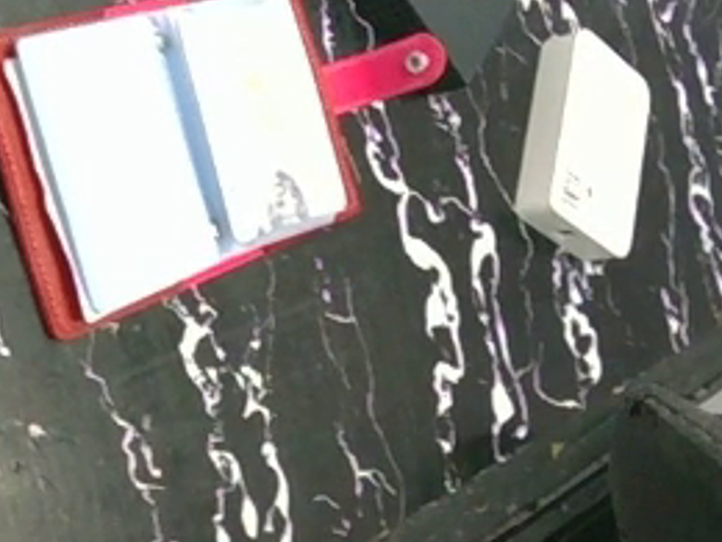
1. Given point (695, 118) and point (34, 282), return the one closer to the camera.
point (34, 282)
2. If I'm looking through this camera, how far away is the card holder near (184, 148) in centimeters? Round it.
44 centimeters
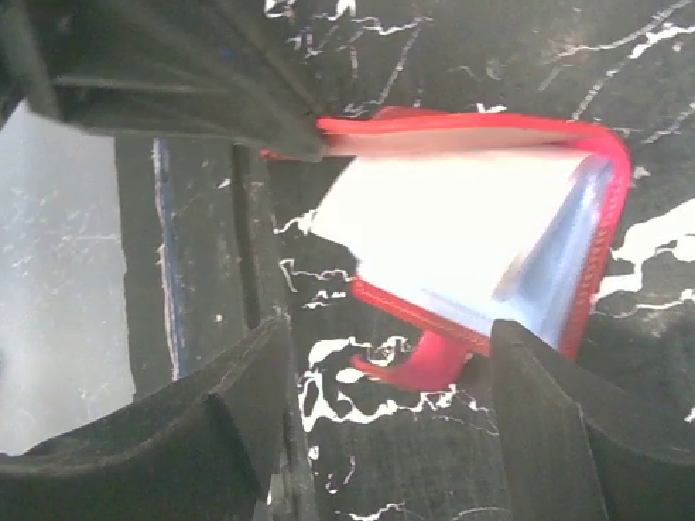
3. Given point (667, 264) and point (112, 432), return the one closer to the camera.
point (112, 432)
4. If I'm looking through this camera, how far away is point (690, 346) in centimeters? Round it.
18 centimeters
